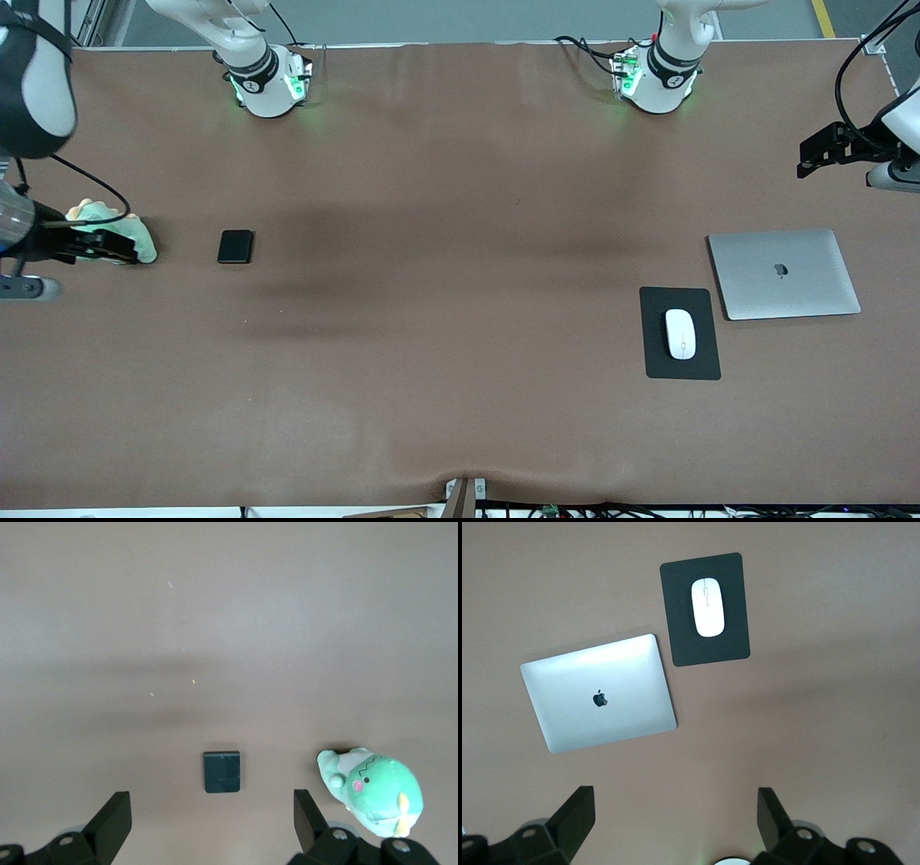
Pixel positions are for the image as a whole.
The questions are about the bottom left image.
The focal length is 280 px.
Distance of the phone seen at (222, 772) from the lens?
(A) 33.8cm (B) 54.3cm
B

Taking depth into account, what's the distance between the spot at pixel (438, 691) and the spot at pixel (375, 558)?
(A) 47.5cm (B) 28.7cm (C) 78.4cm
B

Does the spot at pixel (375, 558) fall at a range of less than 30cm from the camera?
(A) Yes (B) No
B

